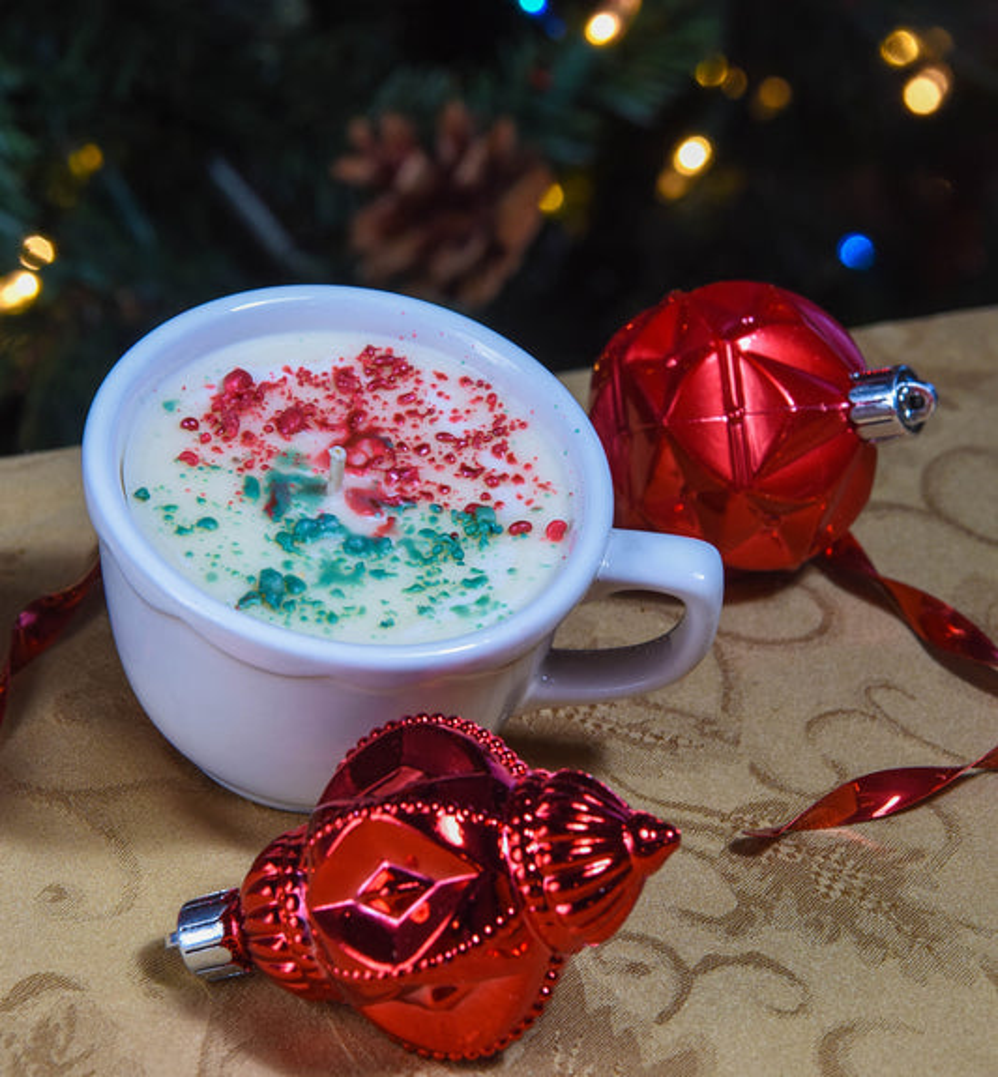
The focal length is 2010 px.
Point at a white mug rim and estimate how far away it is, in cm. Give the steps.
Pixel: (293, 641)
Edges: (83, 454), (603, 547)
Apparent span = √((603 − 83)² + (547 − 454)²) = 528 px
True span ≈ 9.2 cm
Distance from the camera = focal length × true span ÷ apparent span = 2010 × 9.2 ÷ 528 = 35.0 cm
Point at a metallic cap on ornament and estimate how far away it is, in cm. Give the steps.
Pixel: (208, 935)
Edges: (206, 894), (210, 978)
Apparent span = √((210 − 206)² + (978 − 894)²) = 84 px
True span ≈ 1.4 cm
Distance from the camera = focal length × true span ÷ apparent span = 2010 × 1.4 ÷ 84 = 33.5 cm
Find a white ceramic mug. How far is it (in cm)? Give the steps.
Pixel: (358, 690)
Edges: (105, 566), (718, 600)
Apparent span = √((718 − 105)² + (600 − 566)²) = 614 px
True span ≈ 10.9 cm
Distance from the camera = focal length × true span ÷ apparent span = 2010 × 10.9 ÷ 614 = 35.7 cm
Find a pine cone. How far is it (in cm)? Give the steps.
Pixel: (442, 205)
Edges: (332, 165), (534, 235)
Apparent span = √((534 − 332)² + (235 − 165)²) = 214 px
True span ≈ 5.7 cm
Distance from the camera = focal length × true span ÷ apparent span = 2010 × 5.7 ÷ 214 = 53.5 cm
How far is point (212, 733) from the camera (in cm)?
35.9
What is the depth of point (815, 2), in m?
0.573
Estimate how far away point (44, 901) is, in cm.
36.2
